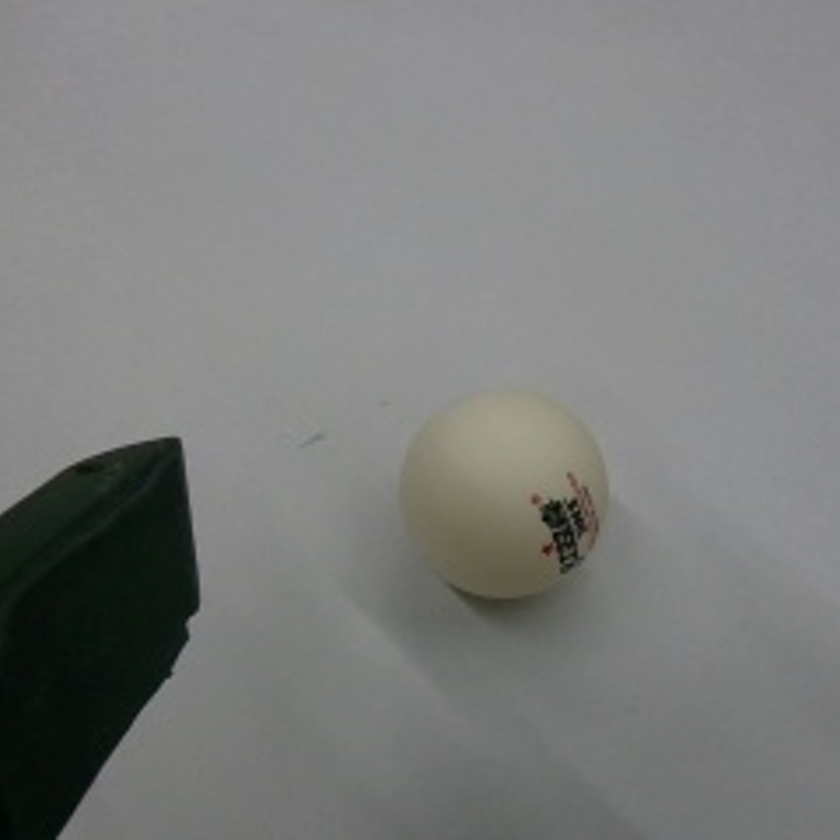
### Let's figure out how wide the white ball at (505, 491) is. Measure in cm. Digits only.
3.6

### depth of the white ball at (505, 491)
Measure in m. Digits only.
0.128

